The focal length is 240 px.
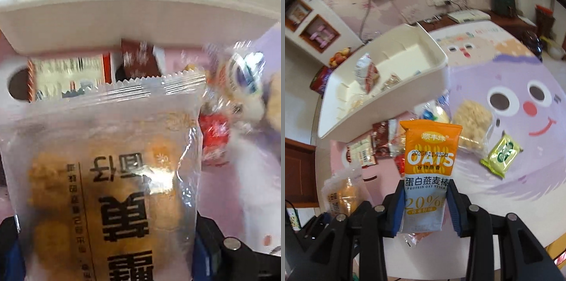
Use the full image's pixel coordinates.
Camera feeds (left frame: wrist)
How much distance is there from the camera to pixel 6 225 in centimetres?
8.2

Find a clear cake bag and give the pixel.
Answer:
(102,198)

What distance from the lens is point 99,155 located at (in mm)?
84

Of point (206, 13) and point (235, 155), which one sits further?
point (235, 155)

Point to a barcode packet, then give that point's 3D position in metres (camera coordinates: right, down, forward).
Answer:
[69,72], at (-0.068, -0.065, 0.217)

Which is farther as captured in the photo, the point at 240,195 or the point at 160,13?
the point at 240,195

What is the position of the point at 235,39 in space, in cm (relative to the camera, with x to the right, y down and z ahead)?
(11.7, -11.9, 25.4)

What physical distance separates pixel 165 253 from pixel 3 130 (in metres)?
0.079

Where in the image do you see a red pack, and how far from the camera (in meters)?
(214,135), 0.206 meters

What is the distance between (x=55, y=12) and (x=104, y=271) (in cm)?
19.2

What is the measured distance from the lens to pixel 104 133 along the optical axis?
0.086m

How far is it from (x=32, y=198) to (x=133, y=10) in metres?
0.177

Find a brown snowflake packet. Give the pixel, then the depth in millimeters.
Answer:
[138,58], 234 millimeters

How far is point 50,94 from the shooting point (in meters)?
0.209

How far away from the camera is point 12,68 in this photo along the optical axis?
222 mm

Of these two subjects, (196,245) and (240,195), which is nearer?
(196,245)

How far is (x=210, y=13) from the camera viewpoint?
0.662 feet

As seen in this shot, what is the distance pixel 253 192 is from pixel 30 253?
23.1 cm

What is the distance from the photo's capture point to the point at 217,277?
69mm

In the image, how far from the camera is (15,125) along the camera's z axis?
0.084 metres

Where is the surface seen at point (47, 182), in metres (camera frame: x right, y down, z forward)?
(-0.033, 0.015, 0.081)
